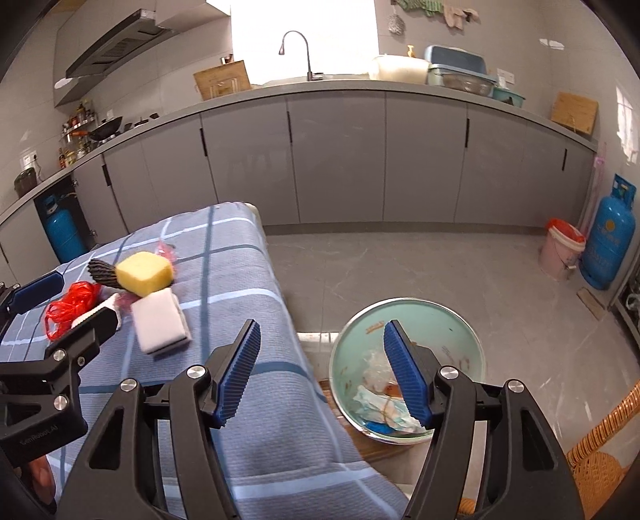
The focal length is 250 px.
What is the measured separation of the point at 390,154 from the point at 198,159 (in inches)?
36.68

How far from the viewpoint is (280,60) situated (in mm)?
1156

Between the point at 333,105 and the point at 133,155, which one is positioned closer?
the point at 333,105

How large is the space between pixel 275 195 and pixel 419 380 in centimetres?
118.7

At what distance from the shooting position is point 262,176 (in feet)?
3.643

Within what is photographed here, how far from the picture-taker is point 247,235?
387 mm

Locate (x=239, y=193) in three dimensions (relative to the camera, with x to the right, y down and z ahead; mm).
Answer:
(-409, -352, 1167)

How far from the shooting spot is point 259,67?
1.179m

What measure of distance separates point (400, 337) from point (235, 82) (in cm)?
163.1

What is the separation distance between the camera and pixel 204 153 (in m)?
1.034

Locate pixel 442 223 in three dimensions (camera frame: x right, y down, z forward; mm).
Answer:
(656, -211, 1212)

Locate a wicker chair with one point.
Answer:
[599, 456]

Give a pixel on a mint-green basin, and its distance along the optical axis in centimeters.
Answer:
[420,308], 36.0 centimeters

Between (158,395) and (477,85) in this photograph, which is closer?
(158,395)

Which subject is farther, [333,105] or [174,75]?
[174,75]

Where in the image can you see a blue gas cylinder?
[610,244]

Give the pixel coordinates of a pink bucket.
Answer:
[562,252]

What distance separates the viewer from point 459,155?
0.971 m

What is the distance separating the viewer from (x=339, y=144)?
3.293 feet

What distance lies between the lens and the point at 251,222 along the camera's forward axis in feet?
1.445

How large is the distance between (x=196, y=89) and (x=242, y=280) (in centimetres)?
173.0
